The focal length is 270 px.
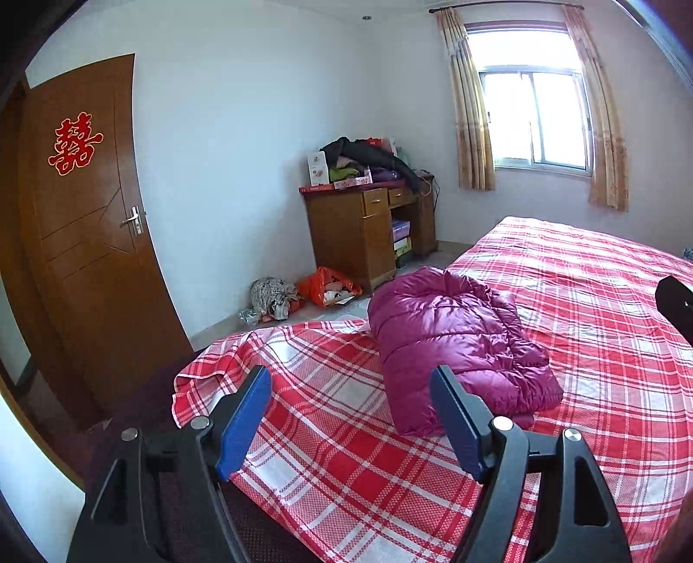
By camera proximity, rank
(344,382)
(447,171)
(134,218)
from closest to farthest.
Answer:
(344,382)
(134,218)
(447,171)

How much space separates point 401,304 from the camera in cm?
37.9

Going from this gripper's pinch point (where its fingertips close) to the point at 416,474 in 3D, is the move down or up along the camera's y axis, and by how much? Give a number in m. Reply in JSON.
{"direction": "down", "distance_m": 0.141}

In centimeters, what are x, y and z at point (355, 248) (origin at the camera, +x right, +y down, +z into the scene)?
(4.4, -34.2, 180.6)

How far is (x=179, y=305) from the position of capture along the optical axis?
140.3 cm

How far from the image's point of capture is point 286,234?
1.87 meters

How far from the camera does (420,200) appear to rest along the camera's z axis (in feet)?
7.10

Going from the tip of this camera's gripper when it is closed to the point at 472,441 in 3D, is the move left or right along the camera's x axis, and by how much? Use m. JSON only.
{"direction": "right", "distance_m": 0.040}

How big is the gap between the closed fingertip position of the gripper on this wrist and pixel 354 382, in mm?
246

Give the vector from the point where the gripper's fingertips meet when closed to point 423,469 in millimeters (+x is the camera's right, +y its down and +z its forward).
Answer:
(76, 138, 93)

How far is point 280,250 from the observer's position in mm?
1877

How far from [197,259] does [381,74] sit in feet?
8.36

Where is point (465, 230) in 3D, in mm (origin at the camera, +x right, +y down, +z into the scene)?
(1109, -651, 2307)

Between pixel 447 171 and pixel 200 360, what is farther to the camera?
pixel 447 171

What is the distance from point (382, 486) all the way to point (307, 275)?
6.406 feet

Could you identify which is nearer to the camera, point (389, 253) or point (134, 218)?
point (134, 218)

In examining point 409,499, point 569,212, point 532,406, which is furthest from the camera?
point 569,212

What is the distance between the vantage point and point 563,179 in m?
1.51

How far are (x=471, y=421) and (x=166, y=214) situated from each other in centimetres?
165.8

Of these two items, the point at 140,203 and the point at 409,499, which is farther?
the point at 140,203

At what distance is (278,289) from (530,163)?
7.582 feet

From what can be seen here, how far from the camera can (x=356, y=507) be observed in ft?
0.66

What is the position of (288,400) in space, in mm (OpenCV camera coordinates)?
(-80, 135, 330)

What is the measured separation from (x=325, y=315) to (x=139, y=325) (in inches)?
44.65

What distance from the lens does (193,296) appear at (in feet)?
4.80

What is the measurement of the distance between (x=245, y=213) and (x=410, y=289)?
1.52 meters

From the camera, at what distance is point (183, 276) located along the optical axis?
1.39 m
